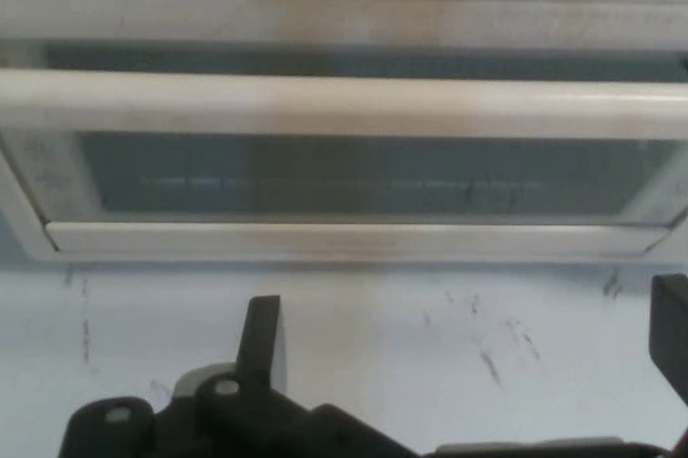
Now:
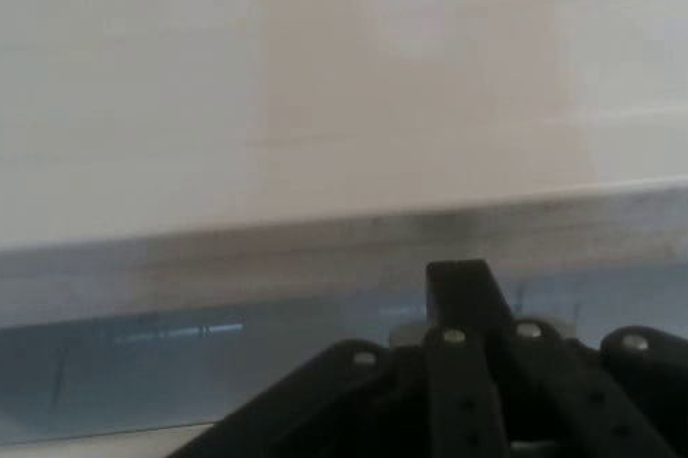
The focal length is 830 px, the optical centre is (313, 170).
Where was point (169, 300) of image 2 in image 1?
[239, 30]
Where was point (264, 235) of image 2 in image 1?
out of view
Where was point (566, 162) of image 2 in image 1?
out of view
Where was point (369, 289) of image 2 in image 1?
[363, 41]
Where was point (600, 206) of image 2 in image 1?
out of view
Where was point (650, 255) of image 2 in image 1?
[538, 35]
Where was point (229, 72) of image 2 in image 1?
out of view
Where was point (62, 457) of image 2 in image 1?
[180, 81]
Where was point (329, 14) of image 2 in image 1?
out of view
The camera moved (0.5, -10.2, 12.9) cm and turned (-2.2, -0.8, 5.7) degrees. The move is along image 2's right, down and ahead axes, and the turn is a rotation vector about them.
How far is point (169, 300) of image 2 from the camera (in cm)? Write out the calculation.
In image 1: (239, 30)
Lens distortion: small
With the camera's turn undone = (239, 30) rotated by (2.2, 0.8, -5.7) degrees = (235, 5)
Parallax in y = 5 - 300 = -295 px
Pixels from centre = 5 - 170 = -165 px
Depth = (focal length * move down - pixels from centre * move ahead) / parallax = (830 * (-10.2) - (-165) * 12.9) / (-295) = (-8466 - (-2128.5)) / (-295) = -6337.5 / (-295) = 21.5 cm
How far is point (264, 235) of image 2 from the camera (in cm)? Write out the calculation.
In image 1: out of view, so can't triangulate
Depth ≈ 19.0 cm
